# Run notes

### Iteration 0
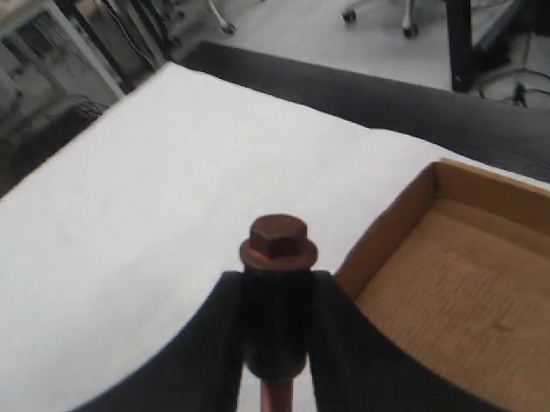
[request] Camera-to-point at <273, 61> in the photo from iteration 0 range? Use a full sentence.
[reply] The estimated depth of the point at <273, 61> in the photo from iteration 0 from the camera is 56.9 cm.

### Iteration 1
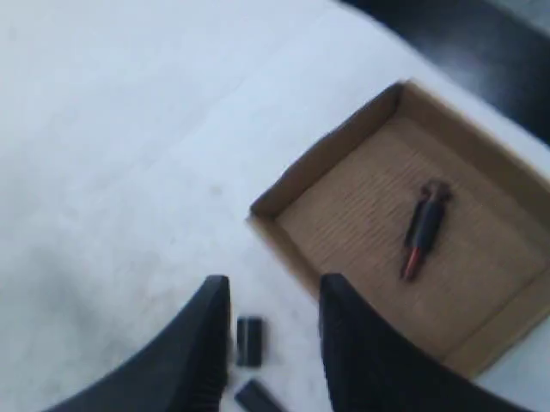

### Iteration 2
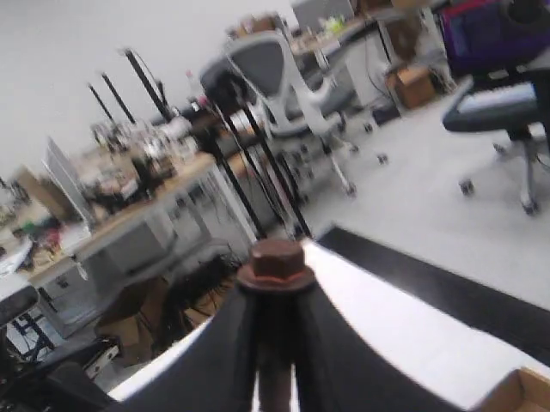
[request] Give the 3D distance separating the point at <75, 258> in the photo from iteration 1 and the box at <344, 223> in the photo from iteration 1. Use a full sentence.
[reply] The distance from the point at <75, 258> in the photo from iteration 1 to the box at <344, 223> in the photo from iteration 1 is 21.2 cm.
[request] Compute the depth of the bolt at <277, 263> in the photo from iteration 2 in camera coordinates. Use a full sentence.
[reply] In camera coordinates, the bolt at <277, 263> in the photo from iteration 2 has a depth of 10.4 cm.
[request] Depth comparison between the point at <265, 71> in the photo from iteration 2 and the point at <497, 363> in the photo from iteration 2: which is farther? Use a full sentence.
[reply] Between the point at <497, 363> in the photo from iteration 2 and the point at <265, 71> in the photo from iteration 2, the one that lies farther from the camera is the point at <265, 71> in the photo from iteration 2.
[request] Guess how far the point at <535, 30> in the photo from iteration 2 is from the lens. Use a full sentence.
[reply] The image puts the point at <535, 30> in the photo from iteration 2 at a depth of 189.1 cm.
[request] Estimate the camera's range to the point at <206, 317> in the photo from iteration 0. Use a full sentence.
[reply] The range from the camera to the point at <206, 317> in the photo from iteration 0 is 9.0 cm.
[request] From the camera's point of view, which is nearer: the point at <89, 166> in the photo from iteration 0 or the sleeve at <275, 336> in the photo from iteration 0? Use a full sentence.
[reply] In the depth comparison of the point at <89, 166> in the photo from iteration 0 and the sleeve at <275, 336> in the photo from iteration 0, the closer one is the sleeve at <275, 336> in the photo from iteration 0.
